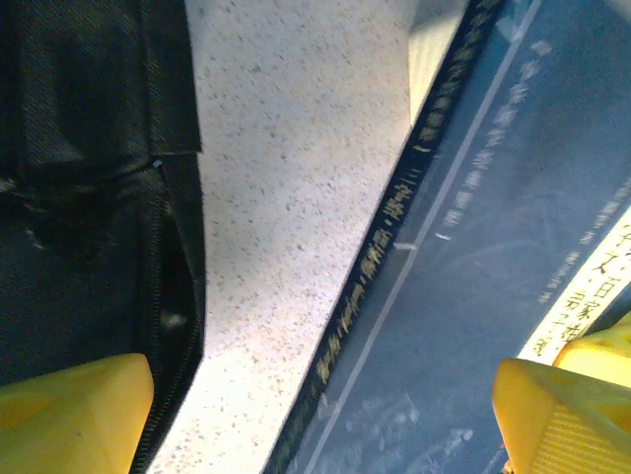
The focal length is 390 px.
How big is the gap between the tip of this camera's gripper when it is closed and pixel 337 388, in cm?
1.0

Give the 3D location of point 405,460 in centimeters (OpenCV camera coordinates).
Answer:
(3.3, 8.2, 13.9)

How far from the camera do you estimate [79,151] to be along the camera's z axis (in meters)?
0.13

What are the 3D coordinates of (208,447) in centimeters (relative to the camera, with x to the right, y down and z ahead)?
(-6.8, 13.3, 24.1)

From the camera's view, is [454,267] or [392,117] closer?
[454,267]

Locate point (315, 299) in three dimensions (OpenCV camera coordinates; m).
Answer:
(0.000, 0.050, 0.305)

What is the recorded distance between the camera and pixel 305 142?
293 millimetres

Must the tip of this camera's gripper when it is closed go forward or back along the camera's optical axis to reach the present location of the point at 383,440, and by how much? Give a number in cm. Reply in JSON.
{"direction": "forward", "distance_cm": 3.2}

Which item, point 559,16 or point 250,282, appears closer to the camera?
point 559,16

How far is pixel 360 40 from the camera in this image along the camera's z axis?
33.6cm

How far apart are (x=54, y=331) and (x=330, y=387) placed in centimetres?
10.6

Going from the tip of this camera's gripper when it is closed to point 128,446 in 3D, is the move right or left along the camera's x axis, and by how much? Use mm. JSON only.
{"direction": "left", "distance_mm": 43}

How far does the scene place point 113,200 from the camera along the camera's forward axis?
0.460 feet

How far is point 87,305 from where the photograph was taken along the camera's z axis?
0.14 metres

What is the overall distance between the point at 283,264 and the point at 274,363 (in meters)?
0.07

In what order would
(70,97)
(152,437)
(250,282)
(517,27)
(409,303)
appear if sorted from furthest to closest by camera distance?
(250,282) > (152,437) > (70,97) > (409,303) > (517,27)

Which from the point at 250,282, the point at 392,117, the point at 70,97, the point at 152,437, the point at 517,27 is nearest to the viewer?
the point at 517,27

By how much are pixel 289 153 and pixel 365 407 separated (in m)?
0.21

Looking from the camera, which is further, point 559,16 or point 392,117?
point 392,117

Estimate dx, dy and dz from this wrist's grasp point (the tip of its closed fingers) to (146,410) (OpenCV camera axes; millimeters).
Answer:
(-43, 8, 0)

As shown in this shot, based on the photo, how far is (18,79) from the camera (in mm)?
121

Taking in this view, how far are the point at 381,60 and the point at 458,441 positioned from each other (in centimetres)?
32.2

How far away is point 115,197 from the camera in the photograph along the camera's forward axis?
5.53 inches

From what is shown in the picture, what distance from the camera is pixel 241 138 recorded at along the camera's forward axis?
252 mm

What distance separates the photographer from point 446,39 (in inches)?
14.25

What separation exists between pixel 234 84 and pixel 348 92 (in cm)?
11.7
